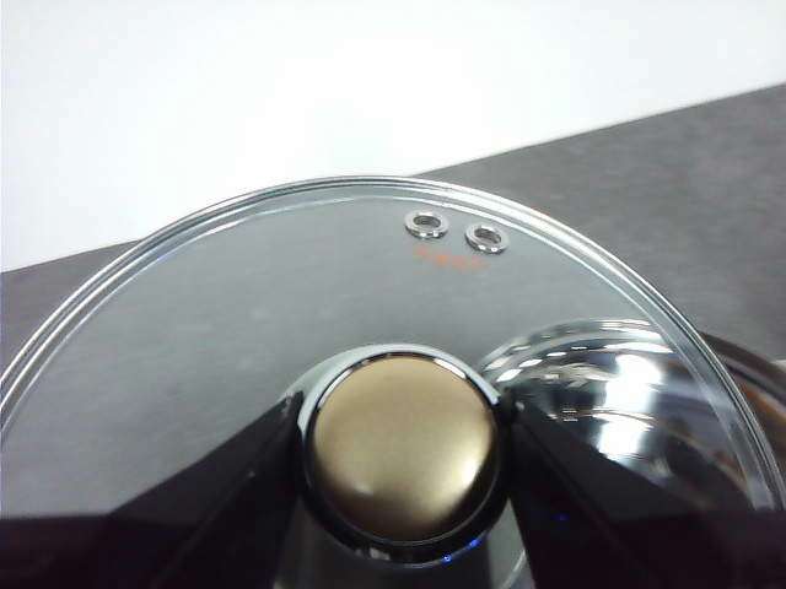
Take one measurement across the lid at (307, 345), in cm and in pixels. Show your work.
True size ≈ 20.3 cm
Opposite edges: (23, 349), (702, 341)
Apparent size = sqrt((702 - 23)^2 + (349 - 341)^2) = 679 px
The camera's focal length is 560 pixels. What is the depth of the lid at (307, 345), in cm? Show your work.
Depth = focal length * true size / apparent size = 560 * 20.3 / 679 = 16.7 cm
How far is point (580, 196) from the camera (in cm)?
73.0
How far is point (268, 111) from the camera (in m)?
0.688
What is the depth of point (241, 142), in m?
0.706
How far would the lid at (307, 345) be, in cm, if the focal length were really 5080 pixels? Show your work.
Depth = focal length * true size / apparent size = 5080 * 20.3 / 679 = 151.9 cm
